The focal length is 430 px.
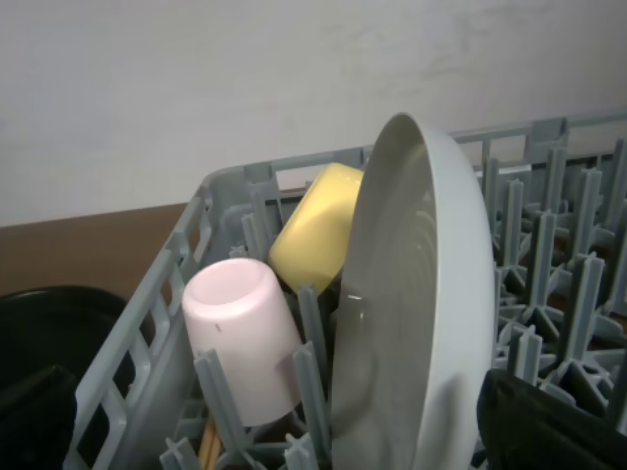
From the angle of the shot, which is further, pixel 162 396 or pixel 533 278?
pixel 533 278

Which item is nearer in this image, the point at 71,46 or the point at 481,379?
the point at 481,379

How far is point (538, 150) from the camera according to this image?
412 millimetres

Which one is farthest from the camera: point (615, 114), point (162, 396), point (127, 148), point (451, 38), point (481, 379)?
point (127, 148)

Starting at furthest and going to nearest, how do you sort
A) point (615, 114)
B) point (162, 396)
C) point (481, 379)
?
1. point (615, 114)
2. point (162, 396)
3. point (481, 379)

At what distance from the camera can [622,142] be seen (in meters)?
0.39

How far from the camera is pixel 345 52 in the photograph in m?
0.54

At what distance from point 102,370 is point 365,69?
47.3 centimetres

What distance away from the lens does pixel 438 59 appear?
1.783 ft

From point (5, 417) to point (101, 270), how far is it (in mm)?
490

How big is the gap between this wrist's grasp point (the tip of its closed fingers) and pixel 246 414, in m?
0.18

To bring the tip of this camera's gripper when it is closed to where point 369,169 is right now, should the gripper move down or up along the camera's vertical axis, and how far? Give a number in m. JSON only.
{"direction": "up", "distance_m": 0.070}

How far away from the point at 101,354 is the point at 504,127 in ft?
1.27

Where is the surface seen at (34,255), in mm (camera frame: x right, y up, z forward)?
(-402, -29, 574)

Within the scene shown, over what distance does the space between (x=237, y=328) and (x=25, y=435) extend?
6.18 inches

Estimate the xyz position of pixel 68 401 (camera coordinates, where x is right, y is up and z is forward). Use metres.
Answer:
(-0.054, -0.037, 0.088)

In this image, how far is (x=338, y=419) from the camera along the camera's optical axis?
10.21 inches

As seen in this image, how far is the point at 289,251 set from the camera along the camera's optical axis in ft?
1.00

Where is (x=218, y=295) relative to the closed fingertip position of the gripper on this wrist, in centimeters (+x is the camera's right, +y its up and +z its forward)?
(-4.5, 0.0, 14.4)

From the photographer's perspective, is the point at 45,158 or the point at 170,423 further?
the point at 45,158

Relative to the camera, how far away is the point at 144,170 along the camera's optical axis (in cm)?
62.7

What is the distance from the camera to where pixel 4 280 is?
0.53 metres

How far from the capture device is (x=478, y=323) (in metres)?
0.12

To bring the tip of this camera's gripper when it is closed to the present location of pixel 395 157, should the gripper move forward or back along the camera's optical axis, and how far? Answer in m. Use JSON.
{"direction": "forward", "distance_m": 0.120}

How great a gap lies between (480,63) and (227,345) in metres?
0.49

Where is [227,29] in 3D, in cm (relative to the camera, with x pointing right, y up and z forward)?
(-10.9, 26.1, 52.7)

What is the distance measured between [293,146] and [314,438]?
432 mm
